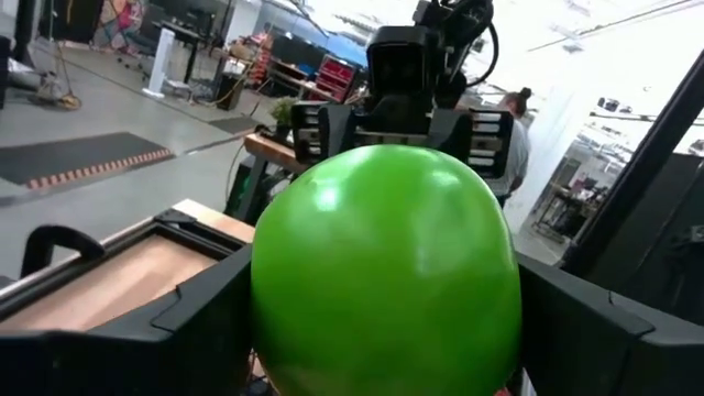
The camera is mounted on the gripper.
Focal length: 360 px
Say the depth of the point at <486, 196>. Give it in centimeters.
Looks like 8.7cm.
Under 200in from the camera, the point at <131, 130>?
yes
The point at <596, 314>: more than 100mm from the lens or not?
no
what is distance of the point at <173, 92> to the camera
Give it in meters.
Maybe 5.045m.
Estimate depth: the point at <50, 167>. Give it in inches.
That's 90.7in.
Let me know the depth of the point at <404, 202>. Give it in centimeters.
That's 7.7cm.
